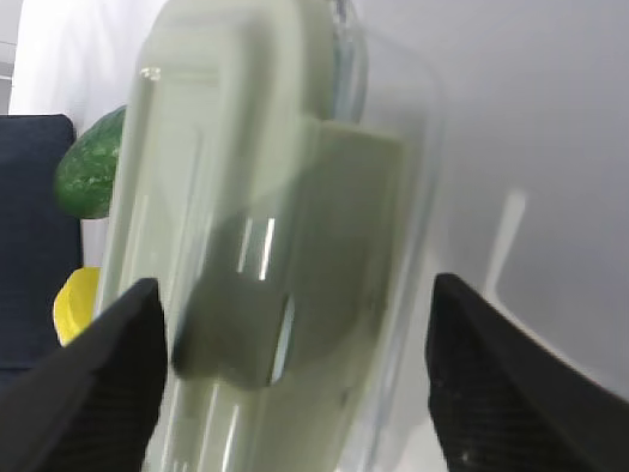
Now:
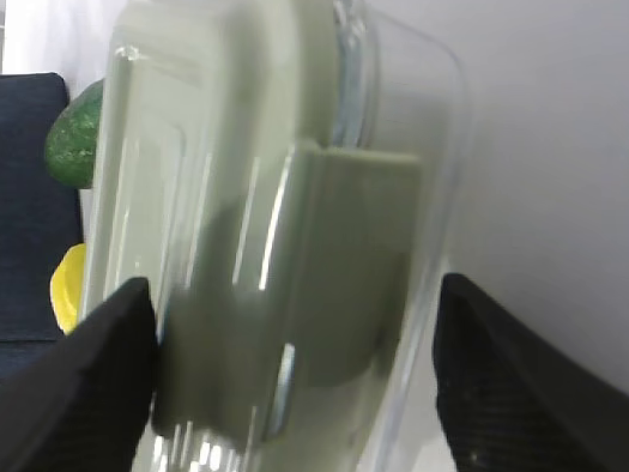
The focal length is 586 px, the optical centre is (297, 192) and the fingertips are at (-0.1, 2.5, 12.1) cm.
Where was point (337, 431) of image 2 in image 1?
[331, 390]
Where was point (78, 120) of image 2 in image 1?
[90, 148]
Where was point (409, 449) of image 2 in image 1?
[398, 437]
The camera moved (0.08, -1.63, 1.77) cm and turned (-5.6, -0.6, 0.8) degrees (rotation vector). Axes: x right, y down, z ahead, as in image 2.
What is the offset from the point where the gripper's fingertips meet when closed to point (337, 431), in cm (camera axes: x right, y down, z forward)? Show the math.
In image 1: (331, 390)
Lens distortion: small
Corrected for the turn = (331, 390) rotated by (5.6, 0.6, -0.8) degrees = (338, 328)
Shift in y = 328 − 431 = -103 px
Pixels from centre = 328 − 192 = 136 px
Depth = (focal length × move down − pixels from centre × move ahead) ÷ shift = (586 × (-1.63) − 136 × 1.77) ÷ (-103) = (-955.18 − 240.72) ÷ (-103) = -1195.9 ÷ (-103) = 11.6 cm
Right of the camera = (x − centre x) × depth ÷ focal length = (337 − 297) × 11.6 ÷ 586 = 0.8 cm
Down from the camera = (y − centre y) × depth ÷ focal length = (431 − 192) × 11.6 ÷ 586 = 4.7 cm
Offset = (right, down, depth) − fingertips = (0.8, 4.7, 11.6) − (-0.1, 2.5, 12.1) = (0.9, 2.2, -0.5) cm
Is that point where the fingertips would close? no
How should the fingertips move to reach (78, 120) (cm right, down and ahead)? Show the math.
In image 1: (90, 148)
Lens distortion: small
Corrected for the turn = (90, 148) rotated by (5.6, 0.6, -0.8) degrees = (93, 93)
Shift in y = 93 − 120 = -27 px
Pixels from centre = 93 − 192 = -99 px
Depth = (focal length × move down − pixels from centre × move ahead) ÷ shift = (586 × (-1.63) − (-99) × 1.77) ÷ (-27) = (-955.18 − (-175.23)) ÷ (-27) = -779.95 ÷ (-27) = 28.9 cm
Right of the camera = (x − centre x) × depth ÷ focal length = (78 − 297) × 28.9 ÷ 586 = -10.8 cm
Down from the camera = (y − centre y) × depth ÷ focal length = (120 − 192) × 28.9 ÷ 586 = -3.6 cm
Offset = (right, down, depth) − fingertips = (-10.8, -3.6, 28.9) − (-0.1, 2.5, 12.1) = (-10.7, -6.1, 16.8) cm
Is that point where the fingertips would close? no
